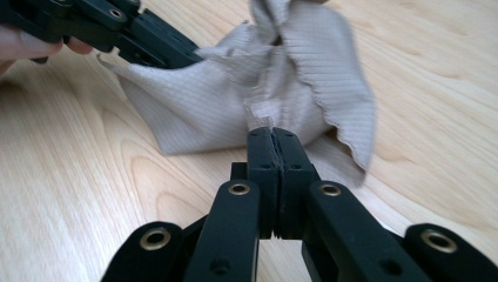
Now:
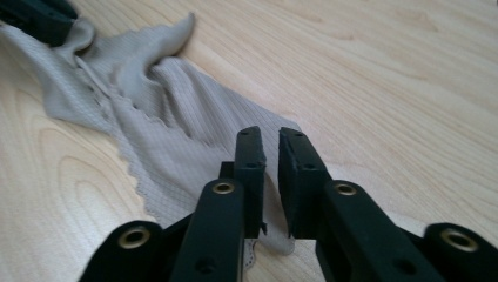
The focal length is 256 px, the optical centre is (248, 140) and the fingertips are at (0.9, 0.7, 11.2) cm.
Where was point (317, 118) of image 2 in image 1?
[438, 167]
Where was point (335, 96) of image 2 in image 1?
[452, 144]
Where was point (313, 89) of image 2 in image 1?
[426, 134]
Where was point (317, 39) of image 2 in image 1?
[419, 75]
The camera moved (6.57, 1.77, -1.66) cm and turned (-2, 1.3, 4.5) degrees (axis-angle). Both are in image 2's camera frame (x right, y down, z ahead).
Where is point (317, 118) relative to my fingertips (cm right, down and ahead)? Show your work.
In image 1: (438, 167)
Lens distortion: small
With the camera's turn undone = (438, 167) rotated by (2, -1.3, -4.5) degrees = (430, 143)
Disparity in x = 430 - 317 = 113 px
Pixels from centre = 430 - 248 = 182 px
Depth = (focal length * move right - pixels from centre * move ahead) / disparity = (256 * 6.57 - 182 * (-1.66)) / 113 = (1681.92 - (-302.12)) / 113 = 1984.04 / 113 = 17.6 cm
Right of the camera = (x - centre x) * depth / focal length = (317 - 248) * 17.6 / 256 = 4.7 cm
Down from the camera = (y - centre y) * depth / focal length = (118 - 140) * 17.6 / 256 = -1.5 cm
From the fingertips = (right, down, depth) - fingertips = (4.7, -1.5, 17.6) - (0.9, 0.7, 11.2) = (3.8, -2.2, 6.4) cm
Between the fingers? no
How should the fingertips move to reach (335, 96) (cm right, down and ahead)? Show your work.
In image 1: (452, 144)
Lens distortion: small
With the camera's turn undone = (452, 144) rotated by (2, -1.3, -4.5) degrees = (442, 120)
Disparity in x = 442 - 335 = 107 px
Pixels from centre = 442 - 248 = 194 px
Depth = (focal length * move right - pixels from centre * move ahead) / disparity = (256 * 6.57 - 194 * (-1.66)) / 107 = (1681.92 - (-322.04)) / 107 = 2003.96 / 107 = 18.7 cm
Right of the camera = (x - centre x) * depth / focal length = (335 - 248) * 18.7 / 256 = 6.4 cm
Down from the camera = (y - centre y) * depth / focal length = (96 - 140) * 18.7 / 256 = -3.2 cm
From the fingertips = (right, down, depth) - fingertips = (6.4, -3.2, 18.7) - (0.9, 0.7, 11.2) = (5.5, -3.9, 7.5) cm
Between the fingers? no
